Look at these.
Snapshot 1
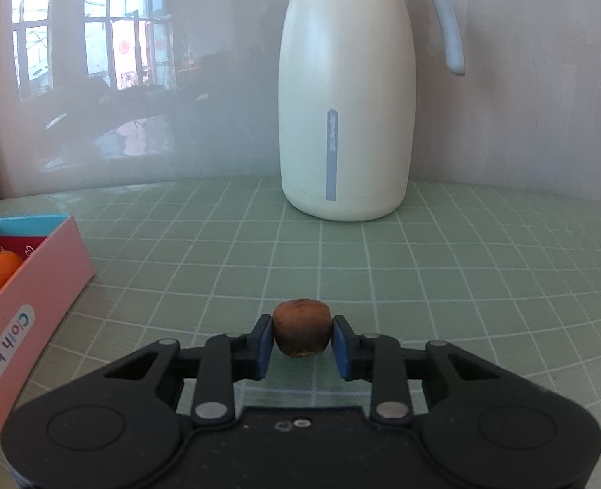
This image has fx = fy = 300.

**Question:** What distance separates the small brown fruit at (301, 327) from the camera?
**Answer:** 4.9 in

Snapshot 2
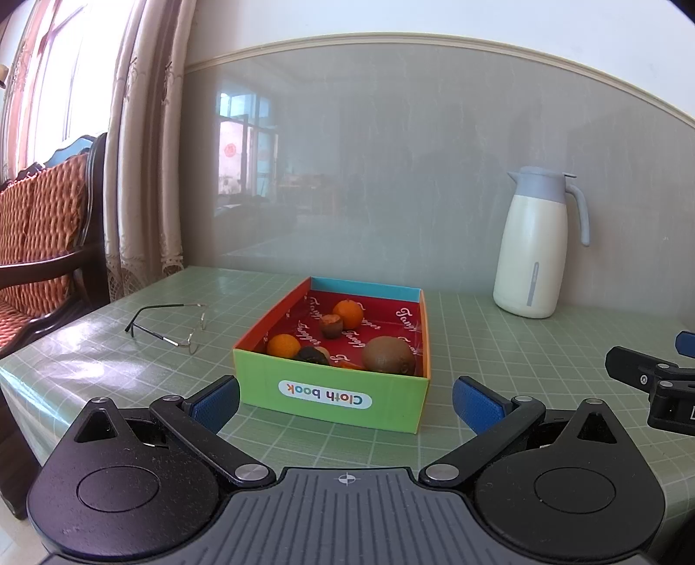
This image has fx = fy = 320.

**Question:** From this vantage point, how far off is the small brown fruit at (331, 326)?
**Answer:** 15.9 in

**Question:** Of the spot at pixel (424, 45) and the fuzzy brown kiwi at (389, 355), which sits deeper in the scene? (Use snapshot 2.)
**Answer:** the spot at pixel (424, 45)

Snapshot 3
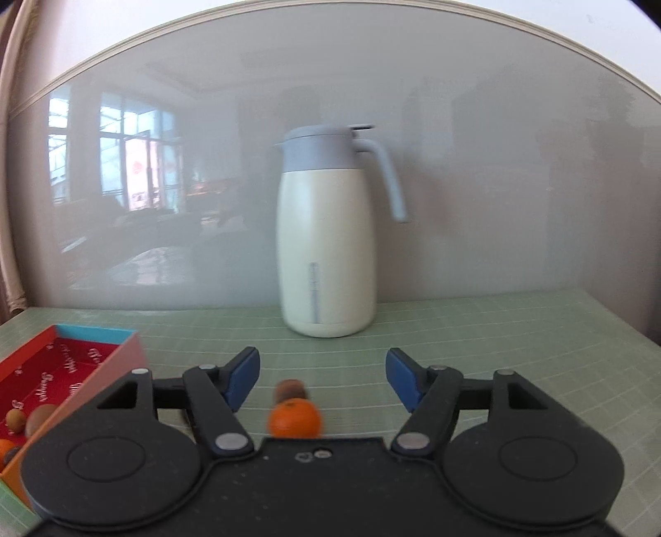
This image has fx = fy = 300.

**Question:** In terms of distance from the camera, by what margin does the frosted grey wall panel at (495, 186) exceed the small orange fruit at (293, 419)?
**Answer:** 9.3 in

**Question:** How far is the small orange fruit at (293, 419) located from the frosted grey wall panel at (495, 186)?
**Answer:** 18.6 in

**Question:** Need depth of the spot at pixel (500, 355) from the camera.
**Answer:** 12.4 in

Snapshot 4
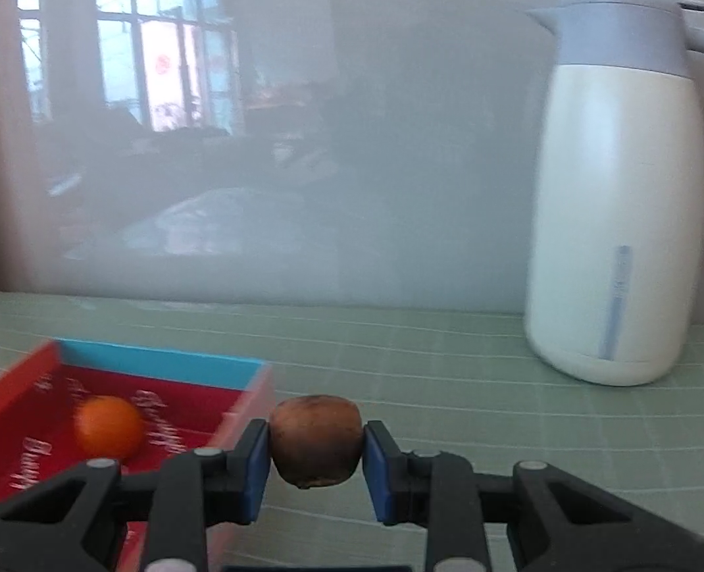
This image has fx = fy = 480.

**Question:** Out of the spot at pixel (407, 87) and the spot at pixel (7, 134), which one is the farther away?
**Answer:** the spot at pixel (7, 134)

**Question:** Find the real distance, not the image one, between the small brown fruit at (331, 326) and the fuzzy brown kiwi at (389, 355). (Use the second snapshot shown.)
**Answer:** 4.7 in

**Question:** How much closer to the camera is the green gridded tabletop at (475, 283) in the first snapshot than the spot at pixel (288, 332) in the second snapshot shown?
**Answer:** 8.0 in

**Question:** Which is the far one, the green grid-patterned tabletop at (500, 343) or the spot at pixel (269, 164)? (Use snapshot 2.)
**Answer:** the spot at pixel (269, 164)

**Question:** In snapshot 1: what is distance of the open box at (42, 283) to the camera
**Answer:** 6.1 in

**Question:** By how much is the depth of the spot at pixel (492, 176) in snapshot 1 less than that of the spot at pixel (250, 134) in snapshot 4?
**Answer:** 3.3 in

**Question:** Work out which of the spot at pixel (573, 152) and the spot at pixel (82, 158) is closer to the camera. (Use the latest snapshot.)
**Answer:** the spot at pixel (573, 152)

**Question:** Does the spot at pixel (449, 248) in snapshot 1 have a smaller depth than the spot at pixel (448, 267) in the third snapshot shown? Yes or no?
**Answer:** yes

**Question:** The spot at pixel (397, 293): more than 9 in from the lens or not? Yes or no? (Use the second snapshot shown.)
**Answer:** yes

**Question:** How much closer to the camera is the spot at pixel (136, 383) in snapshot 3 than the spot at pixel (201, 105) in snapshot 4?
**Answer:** 14.5 in

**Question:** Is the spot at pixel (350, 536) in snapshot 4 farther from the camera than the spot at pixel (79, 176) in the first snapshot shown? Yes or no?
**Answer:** no

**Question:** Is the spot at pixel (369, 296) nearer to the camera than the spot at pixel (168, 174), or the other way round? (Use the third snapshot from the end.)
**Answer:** the spot at pixel (369, 296)

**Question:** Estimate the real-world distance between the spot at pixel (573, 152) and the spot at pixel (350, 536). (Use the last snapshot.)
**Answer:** 10.0 in

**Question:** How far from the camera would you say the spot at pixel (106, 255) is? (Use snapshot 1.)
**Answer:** 9.6 in

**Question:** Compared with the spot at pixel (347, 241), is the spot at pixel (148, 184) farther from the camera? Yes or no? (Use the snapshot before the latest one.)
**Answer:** yes

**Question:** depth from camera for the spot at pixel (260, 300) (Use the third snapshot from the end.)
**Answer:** 20.9 in

